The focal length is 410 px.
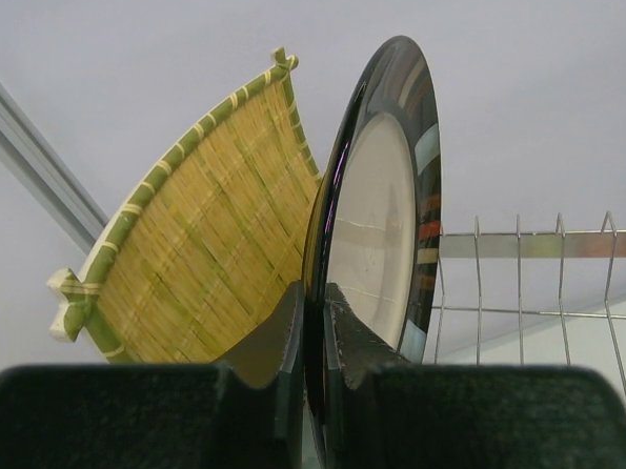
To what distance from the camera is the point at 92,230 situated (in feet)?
1.388

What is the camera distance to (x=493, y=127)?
1.458ft

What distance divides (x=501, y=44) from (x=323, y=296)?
15.05 inches

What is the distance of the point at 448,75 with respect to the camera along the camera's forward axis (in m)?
0.405

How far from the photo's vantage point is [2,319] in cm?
46.1

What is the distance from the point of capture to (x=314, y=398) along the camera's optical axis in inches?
4.61

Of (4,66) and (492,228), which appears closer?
(4,66)

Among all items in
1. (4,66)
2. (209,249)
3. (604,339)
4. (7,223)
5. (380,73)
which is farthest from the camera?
(604,339)

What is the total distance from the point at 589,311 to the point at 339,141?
0.694 m

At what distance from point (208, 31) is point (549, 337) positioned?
24.84 inches

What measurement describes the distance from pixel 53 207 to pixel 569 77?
0.534 meters

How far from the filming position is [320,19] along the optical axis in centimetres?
36.0

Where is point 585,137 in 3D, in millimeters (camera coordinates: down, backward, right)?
(-112, -469, 314)

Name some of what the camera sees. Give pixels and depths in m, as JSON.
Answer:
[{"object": "square yellow woven plate", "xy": [205, 232], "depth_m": 0.217}]

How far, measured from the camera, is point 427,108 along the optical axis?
24.9cm

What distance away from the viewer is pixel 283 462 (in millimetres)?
66

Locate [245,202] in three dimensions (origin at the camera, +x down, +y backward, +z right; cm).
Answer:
(-1.9, -24.9, -4.0)

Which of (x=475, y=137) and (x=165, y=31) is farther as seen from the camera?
(x=475, y=137)
